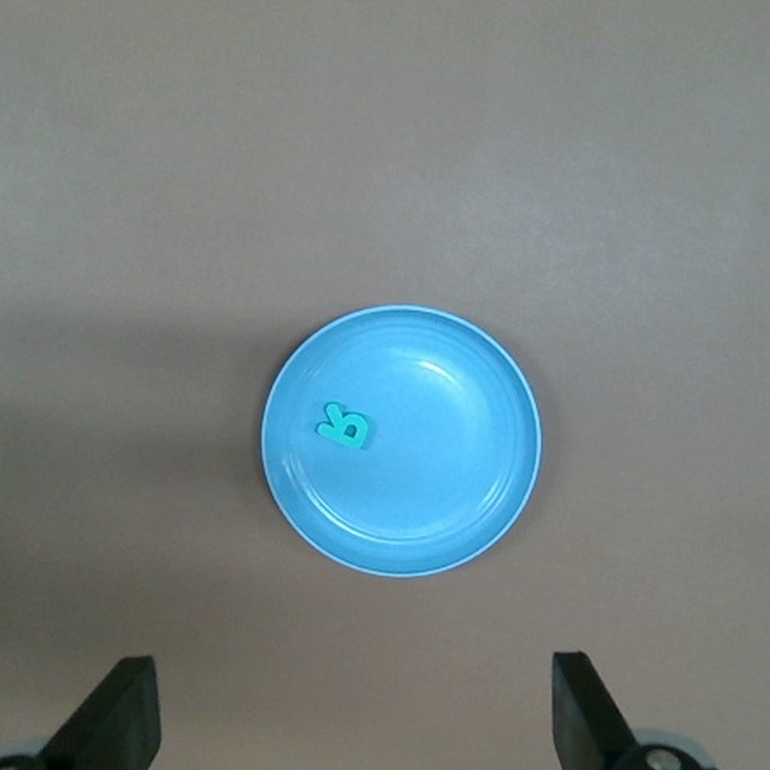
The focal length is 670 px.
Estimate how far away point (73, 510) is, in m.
0.513
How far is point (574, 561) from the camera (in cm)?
51.3
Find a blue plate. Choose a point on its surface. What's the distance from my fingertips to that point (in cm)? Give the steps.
Where the fingertips would meet: pixel (356, 663), depth ≈ 16.4 cm
Blue plate: pixel (403, 417), depth ≈ 48.9 cm
Ahead = object depth − fingertip depth = 48.9 − 16.4 = 32.5 cm
Right of the fingertips ≈ 1.3 cm
Down from the fingertips ≈ -6.1 cm
Total distance = √(ahead² + right² + down²) = √(32.5² + 1.3² + (-6.1)²) = 33.1 cm
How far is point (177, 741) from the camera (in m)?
0.550
